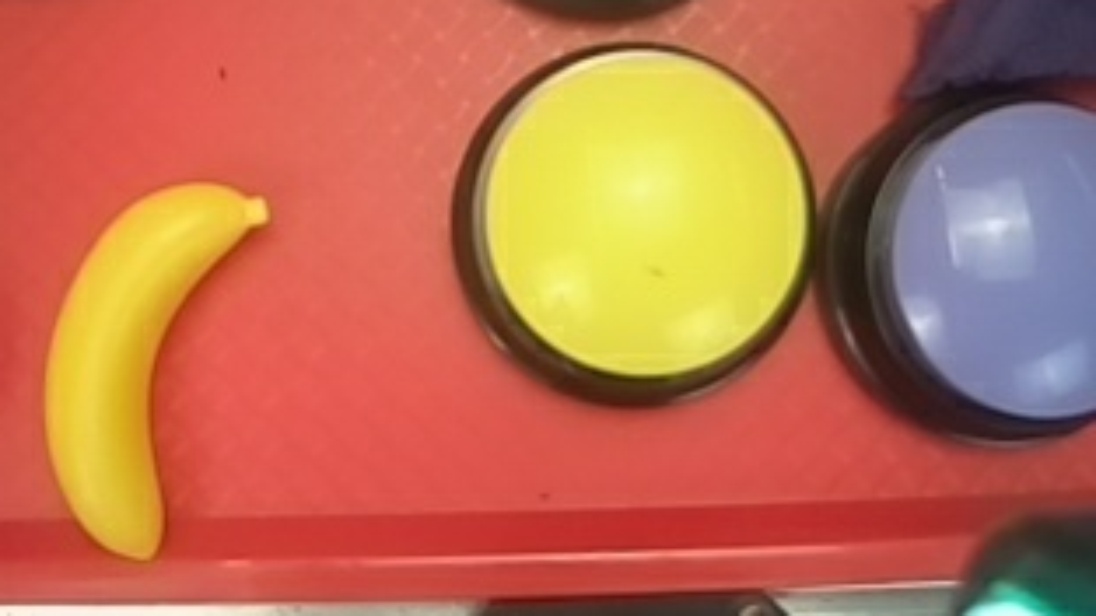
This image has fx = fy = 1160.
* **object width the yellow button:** 7.2 centimetres
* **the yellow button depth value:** 24.6 centimetres
